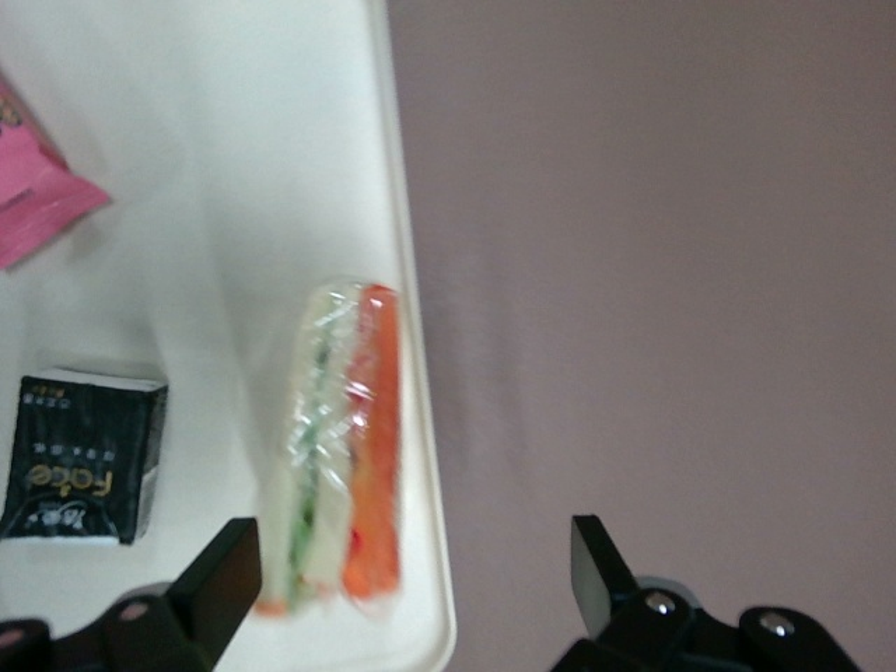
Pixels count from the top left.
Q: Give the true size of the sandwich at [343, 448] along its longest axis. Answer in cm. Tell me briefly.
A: Best guess, 15.1 centimetres.
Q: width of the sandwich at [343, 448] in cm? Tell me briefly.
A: Best guess: 5.5 centimetres.
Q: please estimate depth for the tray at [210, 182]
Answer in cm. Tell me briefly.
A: Estimated at 25.4 centimetres.
